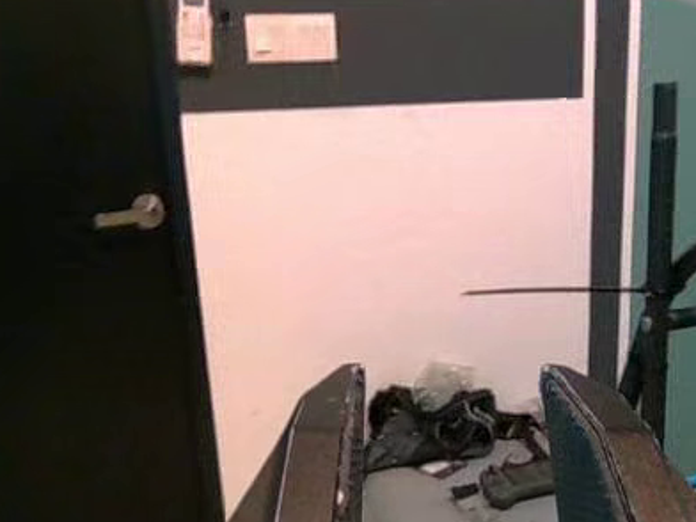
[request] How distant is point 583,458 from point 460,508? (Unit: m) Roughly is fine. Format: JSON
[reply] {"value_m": 1.12}
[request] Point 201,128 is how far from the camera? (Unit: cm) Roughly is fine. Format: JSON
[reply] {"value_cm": 127}
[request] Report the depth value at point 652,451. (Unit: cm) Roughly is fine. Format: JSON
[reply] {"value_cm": 8}
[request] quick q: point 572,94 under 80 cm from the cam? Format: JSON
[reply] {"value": false}
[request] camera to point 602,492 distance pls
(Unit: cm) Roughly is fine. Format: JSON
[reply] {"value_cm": 8}
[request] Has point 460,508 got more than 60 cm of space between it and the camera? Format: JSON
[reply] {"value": true}
